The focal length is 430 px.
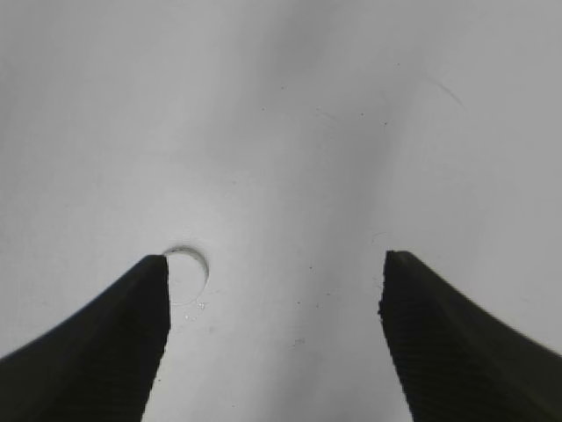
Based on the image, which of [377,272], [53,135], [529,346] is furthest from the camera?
[377,272]

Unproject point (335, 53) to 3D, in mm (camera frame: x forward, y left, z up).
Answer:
(314, -38, 103)

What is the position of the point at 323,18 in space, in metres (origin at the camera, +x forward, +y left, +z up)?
(0.311, -0.029, 0.126)

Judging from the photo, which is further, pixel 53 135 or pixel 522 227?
pixel 522 227

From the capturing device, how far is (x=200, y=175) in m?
0.317

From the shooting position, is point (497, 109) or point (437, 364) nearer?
point (437, 364)

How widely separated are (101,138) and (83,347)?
0.852 ft

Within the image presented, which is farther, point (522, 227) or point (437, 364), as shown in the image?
point (522, 227)

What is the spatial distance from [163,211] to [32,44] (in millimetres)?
143

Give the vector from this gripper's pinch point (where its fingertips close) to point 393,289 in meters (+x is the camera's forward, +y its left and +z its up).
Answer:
(-0.009, -0.030, 0.001)

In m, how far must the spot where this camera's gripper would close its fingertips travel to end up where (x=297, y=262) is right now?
0.213

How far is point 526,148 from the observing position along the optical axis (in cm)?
33.7

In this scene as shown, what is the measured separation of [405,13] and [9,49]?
277mm

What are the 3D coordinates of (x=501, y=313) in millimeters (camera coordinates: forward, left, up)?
(353, -178, -96)

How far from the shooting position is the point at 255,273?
330 mm

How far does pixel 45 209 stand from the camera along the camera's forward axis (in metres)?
0.311

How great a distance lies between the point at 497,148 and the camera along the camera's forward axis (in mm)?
335

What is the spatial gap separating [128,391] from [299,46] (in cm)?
26.9

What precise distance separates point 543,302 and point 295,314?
0.204m

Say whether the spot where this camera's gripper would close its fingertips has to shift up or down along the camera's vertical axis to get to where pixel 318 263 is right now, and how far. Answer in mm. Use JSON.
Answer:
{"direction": "down", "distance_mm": 28}

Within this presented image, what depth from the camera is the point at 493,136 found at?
333 mm

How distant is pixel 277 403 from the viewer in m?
0.345

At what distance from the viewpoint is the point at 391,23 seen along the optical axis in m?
0.315

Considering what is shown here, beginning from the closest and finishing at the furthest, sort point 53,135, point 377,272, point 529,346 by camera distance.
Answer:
point 529,346 < point 53,135 < point 377,272

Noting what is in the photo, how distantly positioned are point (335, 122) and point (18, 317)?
0.273 metres

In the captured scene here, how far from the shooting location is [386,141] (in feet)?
1.071

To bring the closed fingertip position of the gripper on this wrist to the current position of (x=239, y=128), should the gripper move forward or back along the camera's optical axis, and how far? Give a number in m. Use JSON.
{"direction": "forward", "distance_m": 0.194}
